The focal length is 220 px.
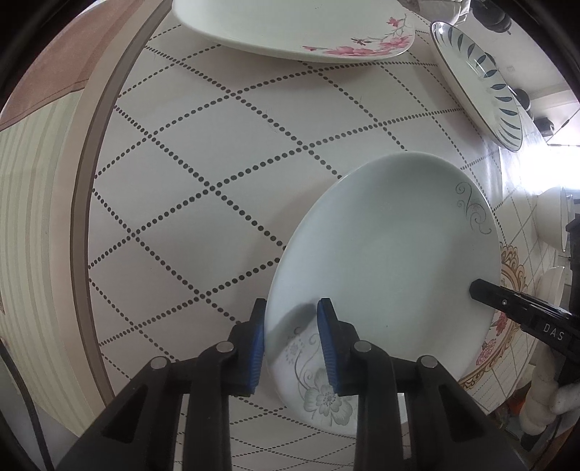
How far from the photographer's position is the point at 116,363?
11.4 cm

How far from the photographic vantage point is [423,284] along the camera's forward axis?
0.14 metres

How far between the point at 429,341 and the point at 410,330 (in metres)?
0.03

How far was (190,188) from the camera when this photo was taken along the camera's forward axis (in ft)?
0.37

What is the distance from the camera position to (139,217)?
11.0 cm

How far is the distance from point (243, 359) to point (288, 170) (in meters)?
0.10

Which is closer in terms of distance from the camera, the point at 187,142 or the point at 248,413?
the point at 187,142

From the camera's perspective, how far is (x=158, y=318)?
11.8 cm

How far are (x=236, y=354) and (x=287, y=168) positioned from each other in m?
0.10

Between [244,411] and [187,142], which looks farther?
[244,411]

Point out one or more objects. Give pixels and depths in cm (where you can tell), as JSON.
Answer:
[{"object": "diamond-dotted cloth", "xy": [203, 174], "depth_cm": 11.4}, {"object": "striped runner", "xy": [32, 217]}, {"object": "blue-striped plate", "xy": [478, 79]}]

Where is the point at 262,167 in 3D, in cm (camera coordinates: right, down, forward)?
(-1.6, -4.5, 11.9)

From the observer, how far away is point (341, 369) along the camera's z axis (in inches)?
2.70

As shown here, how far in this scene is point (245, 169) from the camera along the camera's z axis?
0.385 ft

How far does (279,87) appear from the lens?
114 millimetres

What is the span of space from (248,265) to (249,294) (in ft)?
0.06

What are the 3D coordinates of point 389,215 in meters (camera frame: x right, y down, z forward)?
(0.059, -0.019, 0.125)
